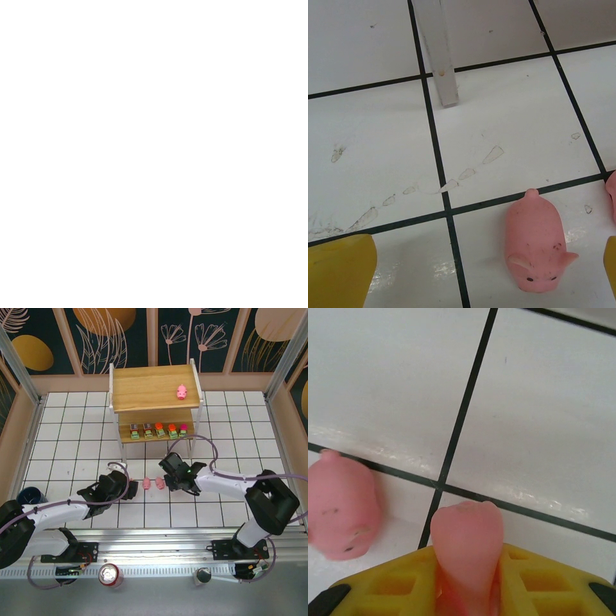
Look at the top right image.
What side-to-side motion aligns the claw with the loose pig at <536, 247>?
=> Maybe 22 mm to the right.
What's the along-axis gap between the gripper tips and the loose pig at <536, 247>?
=> The loose pig at <536, 247> is 19 mm ahead.
